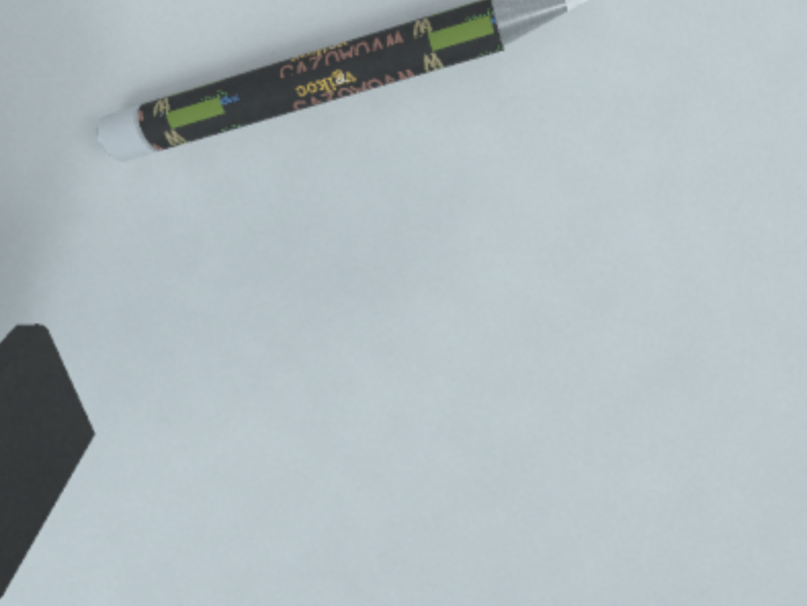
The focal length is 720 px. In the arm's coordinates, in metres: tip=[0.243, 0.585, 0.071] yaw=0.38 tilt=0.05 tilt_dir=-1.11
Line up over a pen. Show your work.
Pen: pixel (328, 74)
Spot straight below the gripper: (465, 93)
Offset right in the image ≈ -0.028 m
Offset up in the image ≈ 0.009 m
Image right, in the arm's axes = (cos(yaw), sin(yaw)) = (cos(0.38), sin(0.38)) = (0.929, 0.371)
Image up, in the arm's axes = (-sin(yaw), cos(yaw)) = (-0.371, 0.929)
Move = offset right * image right + offset up * image up = -0.028 * (0.929, 0.371) + 0.009 * (-0.371, 0.929) = (-0.029, -0.002) m
Goal = tip + move = (0.243, 0.585) + (-0.029, -0.002) = (0.214, 0.583) m
Distance to move = sqrt((-0.029)^2 + (-0.002)^2) = 0.029 m
Lined up before the move (within 0.02 m)? 0.029 >= 0.02, so no
